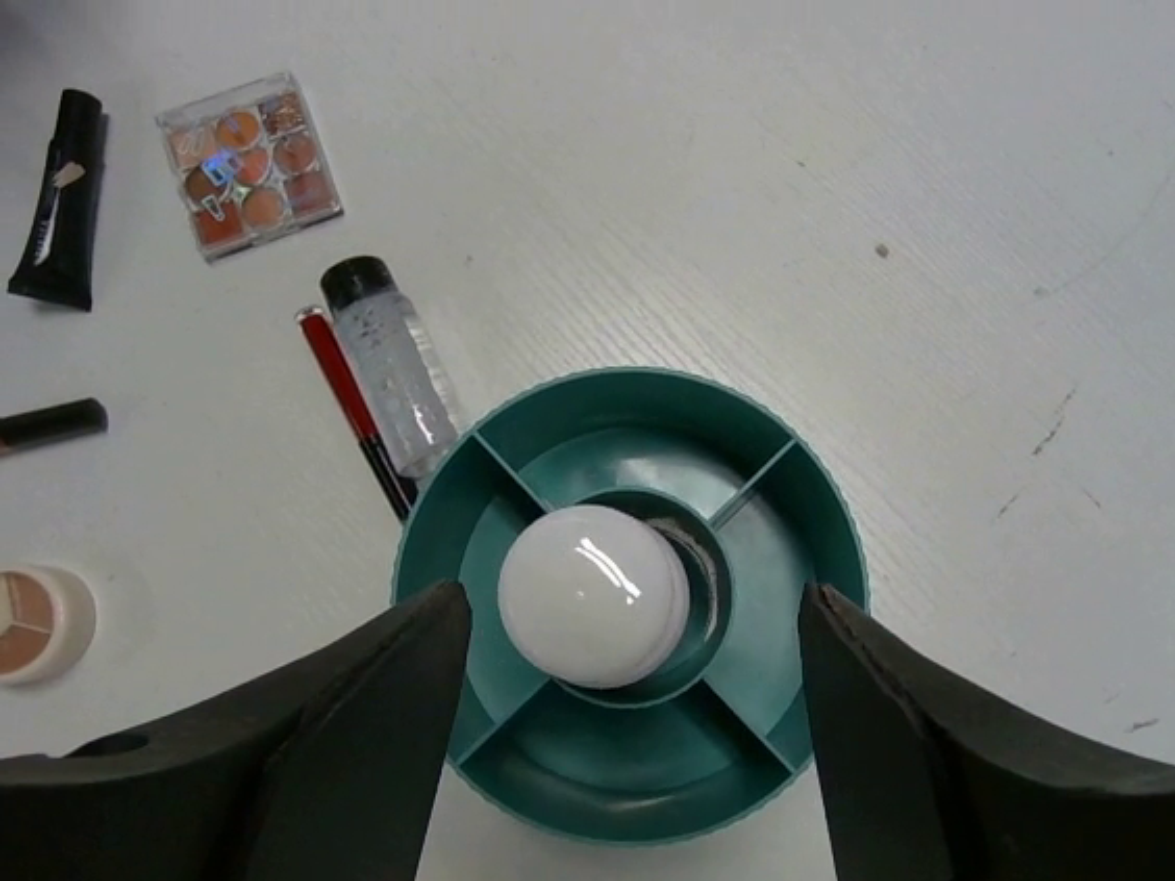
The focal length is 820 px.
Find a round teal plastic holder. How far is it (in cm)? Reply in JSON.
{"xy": [663, 759], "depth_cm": 31.1}
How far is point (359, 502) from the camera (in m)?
0.351
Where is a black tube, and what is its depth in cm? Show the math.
Position in the image: (53, 271)
Edge pixels: (49, 300), (67, 90)
Size in pixels = sqrt((67 - 49)^2 + (300 - 90)^2) = 211 px
Actual size ≈ 9.6 cm
Depth = focal length * actual size / size in pixels = 820 * 9.6 / 211 = 37.3 cm
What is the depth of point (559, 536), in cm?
16.5
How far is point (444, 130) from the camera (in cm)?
37.6
